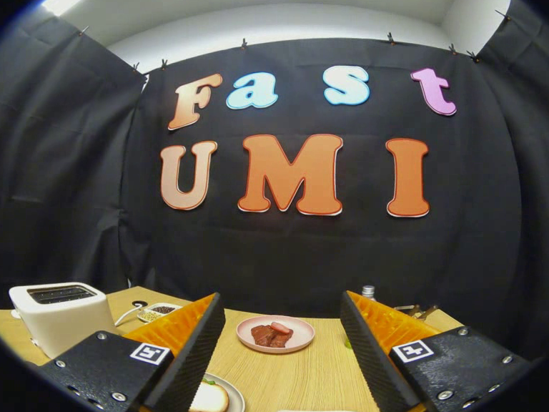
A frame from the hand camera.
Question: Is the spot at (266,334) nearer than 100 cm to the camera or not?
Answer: Yes

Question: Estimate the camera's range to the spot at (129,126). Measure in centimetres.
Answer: 110.0 cm from the camera.

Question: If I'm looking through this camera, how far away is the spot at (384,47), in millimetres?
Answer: Around 812 mm.

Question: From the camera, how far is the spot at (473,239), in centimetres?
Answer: The spot at (473,239) sits about 62.1 cm away.

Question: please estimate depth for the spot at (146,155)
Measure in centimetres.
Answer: Close to 106.4 cm.

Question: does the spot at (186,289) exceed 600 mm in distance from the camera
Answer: Yes

